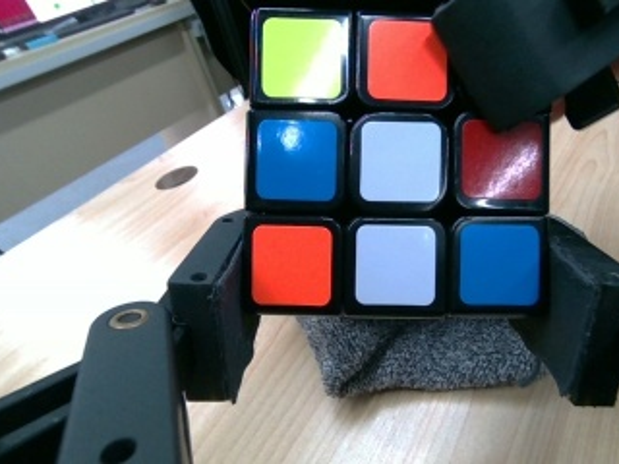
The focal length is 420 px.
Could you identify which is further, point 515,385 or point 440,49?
point 515,385

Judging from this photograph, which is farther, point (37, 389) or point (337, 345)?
point (337, 345)

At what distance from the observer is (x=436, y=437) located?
0.18m

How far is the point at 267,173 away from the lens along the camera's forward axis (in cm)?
8.8

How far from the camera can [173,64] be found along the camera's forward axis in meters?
1.71

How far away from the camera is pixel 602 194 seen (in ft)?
0.88

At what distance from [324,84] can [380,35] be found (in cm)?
1.5

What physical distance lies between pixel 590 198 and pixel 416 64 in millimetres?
251

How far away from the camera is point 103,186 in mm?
1628

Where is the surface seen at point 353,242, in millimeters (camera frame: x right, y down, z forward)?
(9, 2, 87)

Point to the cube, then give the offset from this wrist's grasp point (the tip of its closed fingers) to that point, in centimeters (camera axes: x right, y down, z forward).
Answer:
(397, 263), offset (0.0, -0.1, -2.7)

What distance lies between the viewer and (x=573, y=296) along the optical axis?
7.5 cm

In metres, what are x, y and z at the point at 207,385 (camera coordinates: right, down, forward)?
(-0.019, 0.029, 0.080)

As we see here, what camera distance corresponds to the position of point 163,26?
166.0cm

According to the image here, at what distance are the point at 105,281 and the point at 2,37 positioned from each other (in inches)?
65.82

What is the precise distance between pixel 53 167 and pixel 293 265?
163.8cm

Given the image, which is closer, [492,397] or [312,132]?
[312,132]

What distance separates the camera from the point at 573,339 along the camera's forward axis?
7.4cm
